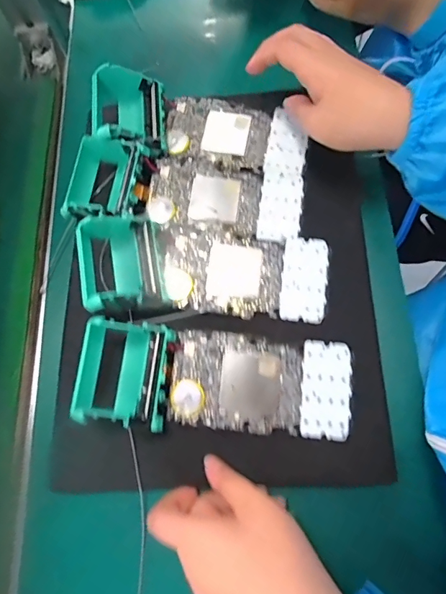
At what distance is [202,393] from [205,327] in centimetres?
4.9

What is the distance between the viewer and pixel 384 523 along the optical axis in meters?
0.293

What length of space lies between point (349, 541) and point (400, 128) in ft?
0.944

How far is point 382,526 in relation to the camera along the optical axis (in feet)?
0.959

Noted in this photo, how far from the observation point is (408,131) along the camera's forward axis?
29.6 centimetres

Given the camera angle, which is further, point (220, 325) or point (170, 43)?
point (170, 43)

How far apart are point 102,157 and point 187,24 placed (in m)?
0.215

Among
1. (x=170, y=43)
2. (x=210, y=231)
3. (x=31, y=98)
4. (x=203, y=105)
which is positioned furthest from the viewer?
(x=170, y=43)

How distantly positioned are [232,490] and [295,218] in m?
0.214

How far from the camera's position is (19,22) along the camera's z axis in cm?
42.4

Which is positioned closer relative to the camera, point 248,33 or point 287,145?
point 287,145

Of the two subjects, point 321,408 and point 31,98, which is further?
point 31,98

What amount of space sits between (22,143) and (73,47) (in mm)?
143

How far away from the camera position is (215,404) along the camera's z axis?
0.307 metres

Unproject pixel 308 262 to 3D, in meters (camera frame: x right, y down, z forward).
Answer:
(0.068, -0.027, 0.338)

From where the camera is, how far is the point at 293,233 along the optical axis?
35.1cm

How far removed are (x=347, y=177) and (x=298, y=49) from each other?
4.22 inches

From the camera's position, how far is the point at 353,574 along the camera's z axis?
0.280 m

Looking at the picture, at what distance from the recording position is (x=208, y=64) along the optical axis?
491 millimetres

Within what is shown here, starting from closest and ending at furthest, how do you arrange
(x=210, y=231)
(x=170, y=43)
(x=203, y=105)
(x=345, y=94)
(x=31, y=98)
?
1. (x=345, y=94)
2. (x=210, y=231)
3. (x=203, y=105)
4. (x=31, y=98)
5. (x=170, y=43)

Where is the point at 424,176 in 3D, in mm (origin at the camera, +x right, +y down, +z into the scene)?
(147, -88, 310)

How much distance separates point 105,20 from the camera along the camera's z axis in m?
0.475

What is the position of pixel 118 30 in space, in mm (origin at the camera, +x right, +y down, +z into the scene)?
(-116, -294, 470)
